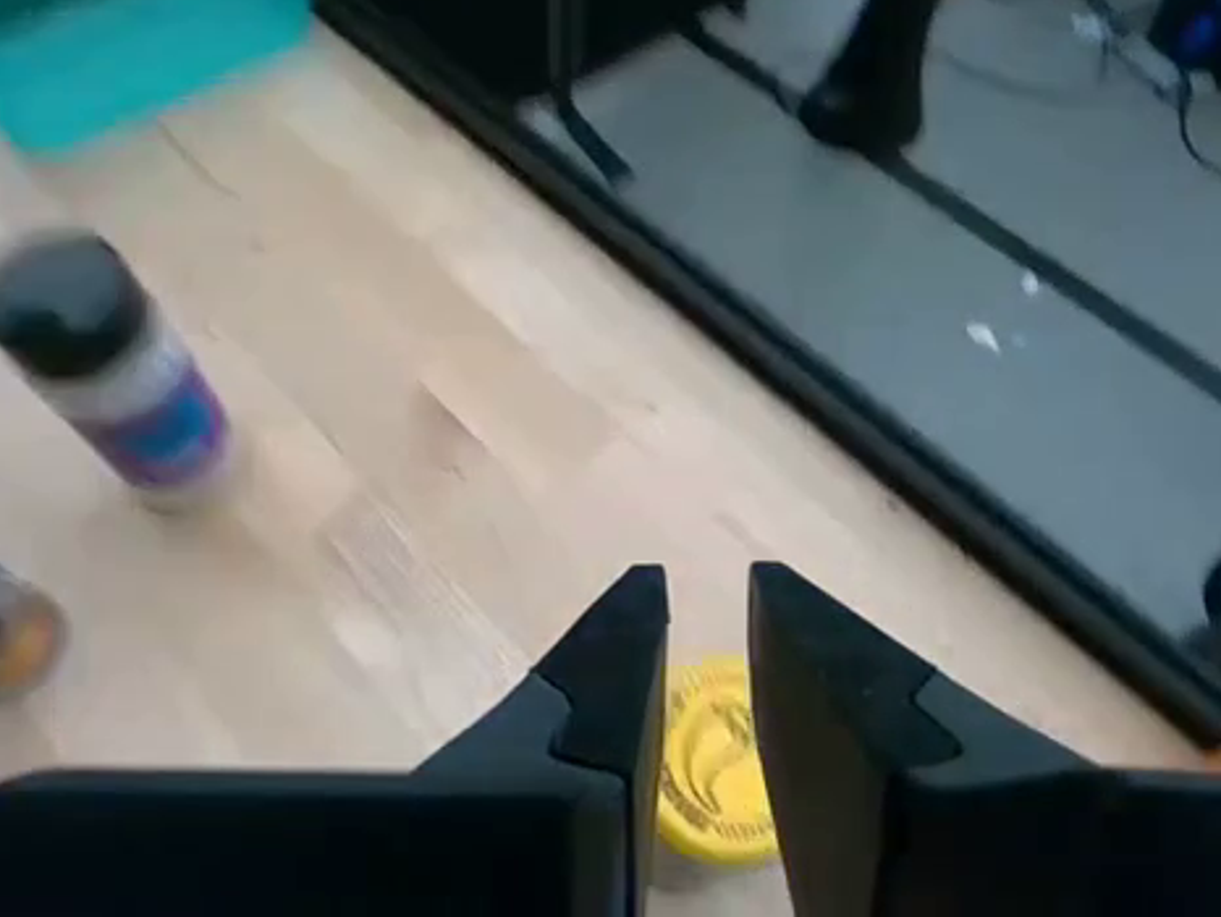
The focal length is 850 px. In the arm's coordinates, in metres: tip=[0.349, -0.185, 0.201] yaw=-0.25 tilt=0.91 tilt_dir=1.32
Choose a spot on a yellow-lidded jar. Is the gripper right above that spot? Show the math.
Yellow-lidded jar: pixel (711, 758)
Spot straight below the gripper: (653, 825)
Gap right in the image: about 0.010 m
Gap up in the image: about 0.002 m
Image right, in the arm's axes = (cos(yaw), sin(yaw)) = (cos(-0.25), sin(-0.25)) = (0.969, -0.247)
Image up, in the arm's axes = (-sin(yaw), cos(yaw)) = (0.247, 0.969)
Move = gap right * image right + gap up * image up = 0.010 * (0.969, -0.247) + 0.002 * (0.247, 0.969) = (0.010, -0.001) m
New position = tip + move = (0.349, -0.185) + (0.010, -0.001) = (0.359, -0.186) m
Length of the move = sqrt(0.010^2 + (-0.001)^2) = 0.010 m
Lined up (within 0.02 m)? 0.010 < 0.02, so yes
